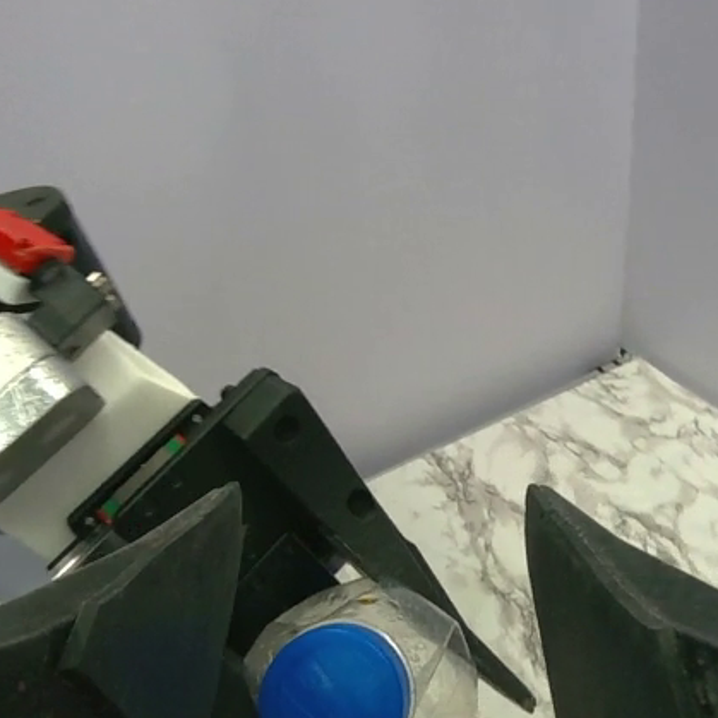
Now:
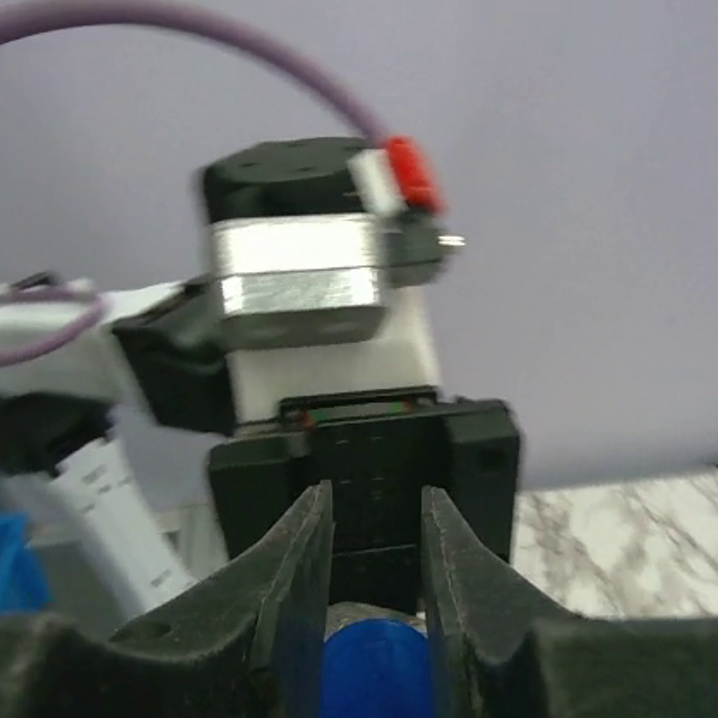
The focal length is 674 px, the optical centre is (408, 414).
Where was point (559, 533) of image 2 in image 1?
[467, 483]
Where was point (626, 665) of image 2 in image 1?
on the gripper
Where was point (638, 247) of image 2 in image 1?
[451, 182]
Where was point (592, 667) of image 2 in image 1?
on the gripper
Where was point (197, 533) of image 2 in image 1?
hidden
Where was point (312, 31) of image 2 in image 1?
[27, 46]
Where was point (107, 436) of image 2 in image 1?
out of view
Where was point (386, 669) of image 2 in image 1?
moved
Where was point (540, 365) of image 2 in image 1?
[396, 326]
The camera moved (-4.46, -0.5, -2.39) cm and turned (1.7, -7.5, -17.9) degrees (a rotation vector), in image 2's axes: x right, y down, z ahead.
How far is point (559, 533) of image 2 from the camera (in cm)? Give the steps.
Same point in image 1: (467, 483)
Lens distortion: small
Without the rotation = (467, 483) rotated by (-1.7, 7.5, 17.9) degrees = (528, 533)
Shift in x = 528 - 559 = -31 px
Pixels from centre = 528 - 408 = 120 px
Depth = (focal length * move right - pixels from centre * move ahead) / shift = (674 * (-4.46) - 120 * (-2.39)) / (-31) = (-3006.04 - (-286.8)) / (-31) = -2719.24 / (-31) = 87.7 cm
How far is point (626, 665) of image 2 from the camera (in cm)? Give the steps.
Same point in image 1: it moves with the camera, so can't triangulate
Estimated depth ~ 3.2 cm
